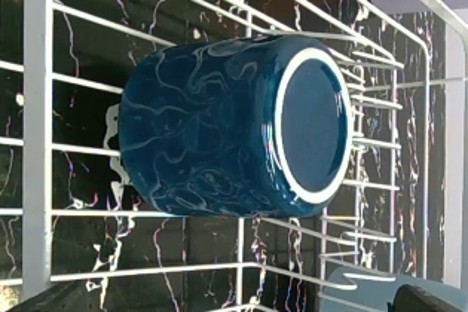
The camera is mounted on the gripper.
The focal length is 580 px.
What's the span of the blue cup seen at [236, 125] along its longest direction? Approx. 113 millimeters
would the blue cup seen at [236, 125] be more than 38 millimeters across Yes
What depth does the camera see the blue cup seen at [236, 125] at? Approx. 245 millimeters
